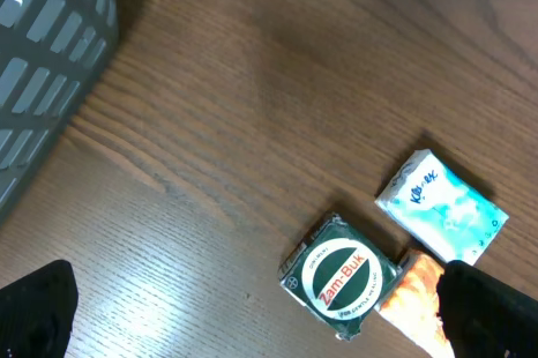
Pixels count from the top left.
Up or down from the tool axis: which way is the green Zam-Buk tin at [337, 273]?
down
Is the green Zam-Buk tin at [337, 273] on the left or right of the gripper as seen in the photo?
right
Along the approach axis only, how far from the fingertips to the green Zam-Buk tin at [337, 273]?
5.0 in
